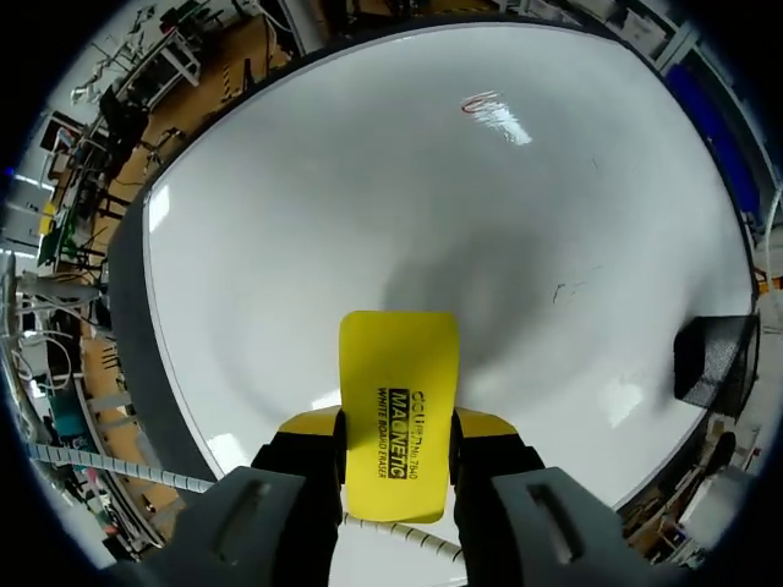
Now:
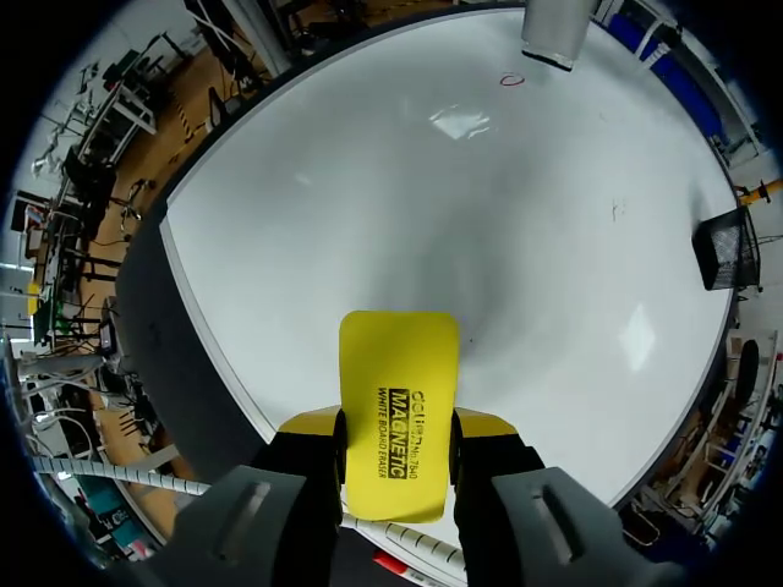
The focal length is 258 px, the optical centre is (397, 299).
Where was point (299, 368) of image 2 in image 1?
[203, 364]
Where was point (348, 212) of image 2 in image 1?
[253, 243]
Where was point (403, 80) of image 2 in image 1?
[352, 101]
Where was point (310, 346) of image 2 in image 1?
[211, 350]
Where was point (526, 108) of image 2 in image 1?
[482, 142]
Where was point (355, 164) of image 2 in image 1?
[272, 196]
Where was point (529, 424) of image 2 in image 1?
hidden
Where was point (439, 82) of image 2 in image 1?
[388, 105]
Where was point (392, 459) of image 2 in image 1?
moved
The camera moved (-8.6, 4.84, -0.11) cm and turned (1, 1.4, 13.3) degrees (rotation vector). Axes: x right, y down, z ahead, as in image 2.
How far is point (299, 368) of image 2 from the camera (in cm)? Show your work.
In image 1: (203, 364)
Lens distortion: too large to triangulate
Estimated depth: about 16.8 cm
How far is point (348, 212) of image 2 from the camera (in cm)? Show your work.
In image 1: (253, 243)
Lens distortion: too large to triangulate
Estimated depth: about 17.1 cm
